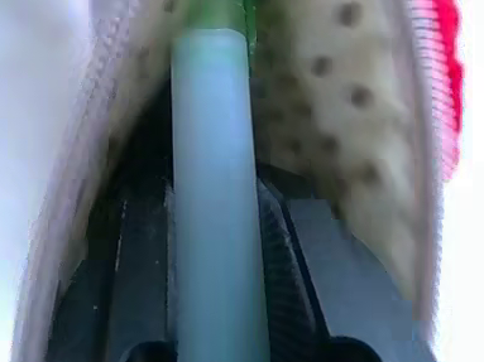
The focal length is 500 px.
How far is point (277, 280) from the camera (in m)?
0.066
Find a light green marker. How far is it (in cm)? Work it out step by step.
Pixel: (215, 216)
Endpoints: (173, 180), (255, 176)
Size in pixels = √((255 − 173)² + (180 − 176)²) = 82 px
Real size ≈ 1.2 cm
Depth = focal length × real size ÷ size in pixels = 500 × 1.2 ÷ 82 = 7.3 cm
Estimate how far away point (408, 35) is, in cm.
6.6
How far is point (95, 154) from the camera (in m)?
0.068
